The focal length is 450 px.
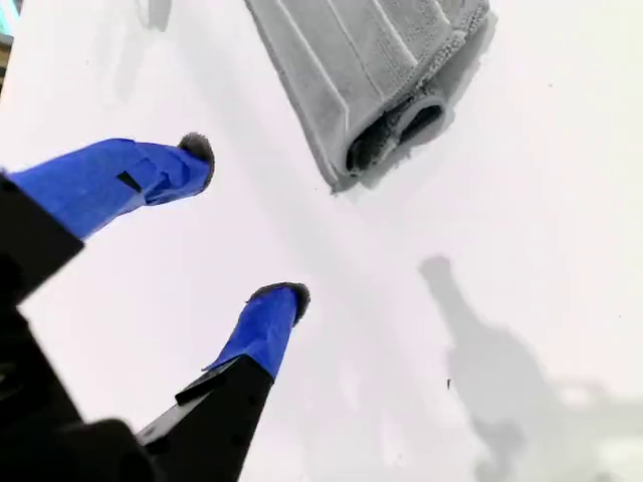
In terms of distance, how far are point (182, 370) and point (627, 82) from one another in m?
0.37

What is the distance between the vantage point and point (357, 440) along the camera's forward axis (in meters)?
0.28

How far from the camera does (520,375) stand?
0.21 m

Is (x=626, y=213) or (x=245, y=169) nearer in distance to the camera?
(x=626, y=213)

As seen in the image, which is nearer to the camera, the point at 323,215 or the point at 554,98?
the point at 554,98

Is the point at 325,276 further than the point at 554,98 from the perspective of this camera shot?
Yes

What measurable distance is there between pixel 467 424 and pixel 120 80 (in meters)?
0.41

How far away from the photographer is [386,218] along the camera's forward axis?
25.6 cm

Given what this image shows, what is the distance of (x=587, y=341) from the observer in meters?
0.20

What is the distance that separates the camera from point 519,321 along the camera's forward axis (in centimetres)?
21.4

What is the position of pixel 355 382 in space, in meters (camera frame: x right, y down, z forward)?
(0.018, 0.086, 0.276)

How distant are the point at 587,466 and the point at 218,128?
0.30 meters

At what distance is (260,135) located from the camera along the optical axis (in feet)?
1.03

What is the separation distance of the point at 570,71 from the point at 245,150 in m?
0.21

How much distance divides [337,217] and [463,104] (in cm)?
9.7

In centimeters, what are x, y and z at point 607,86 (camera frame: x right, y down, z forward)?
(11.3, -6.2, 18.3)

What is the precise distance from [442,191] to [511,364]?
0.296 feet

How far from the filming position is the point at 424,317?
0.24 meters

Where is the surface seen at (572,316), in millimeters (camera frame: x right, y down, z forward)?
(108, 34, 200)

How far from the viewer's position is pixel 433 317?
0.24 metres

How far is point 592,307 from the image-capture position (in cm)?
19.5
